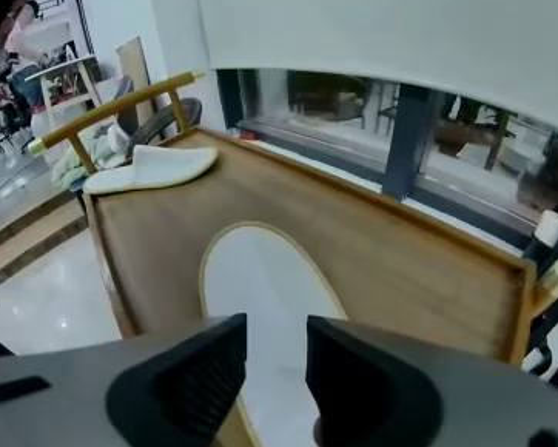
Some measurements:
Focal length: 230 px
Which is closer: the surface at (432, 19), the surface at (423, 221)? Answer in JSON. Answer: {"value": "surface at (423, 221)"}
How far off is the surface at (204, 68) from whoever took this picture? Report lengths in centimetres. Roughly is fine. Answer in JSON. Answer: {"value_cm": 93}
Quick one: the surface at (363, 2) or the surface at (310, 23), which is farther out from the camera? Answer in JSON. Answer: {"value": "surface at (310, 23)"}
From this vantage point, how far off is the surface at (421, 42)? Report lengths in centimetres. Roughly is fine. Answer in JSON. Answer: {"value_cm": 37}
Measure the surface at (147, 80) to the surface at (310, 23), straight line. Report lengths in centimetres. Roughly is fine. Answer in JSON. Answer: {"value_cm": 103}
Tell me the distance from the viewpoint to the surface at (147, 80). Report lengths in centimetres. Roughly is fine. Answer in JSON. Answer: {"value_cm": 106}
